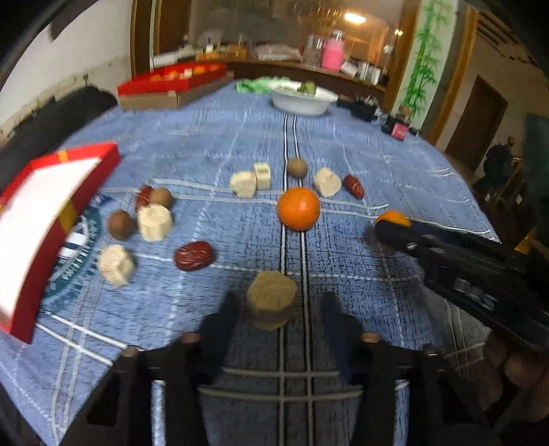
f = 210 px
The pale chunk less wide than 10 mm? Return a boolean. False
Tell me how far into the scene the pale chunk sits, measured from the camera. Approximately 109 mm.
What's the depth to the red date? It's about 132 mm away.
If I drew a straight line from the red date near column 194, row 256 to the pale chunk near column 272, row 297, how long would it be? I get 60 mm.
